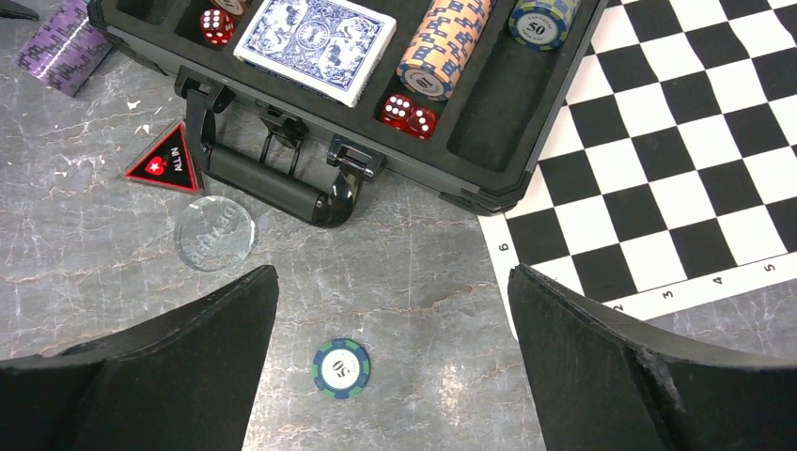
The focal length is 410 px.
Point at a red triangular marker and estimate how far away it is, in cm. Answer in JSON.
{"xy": [162, 168], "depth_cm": 30.9}
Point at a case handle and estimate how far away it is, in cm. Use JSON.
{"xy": [322, 209], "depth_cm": 28.1}
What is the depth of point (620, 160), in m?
0.304
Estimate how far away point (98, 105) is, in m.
0.330
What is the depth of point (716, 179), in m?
0.298
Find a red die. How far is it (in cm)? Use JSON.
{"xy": [217, 25], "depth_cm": 28.6}
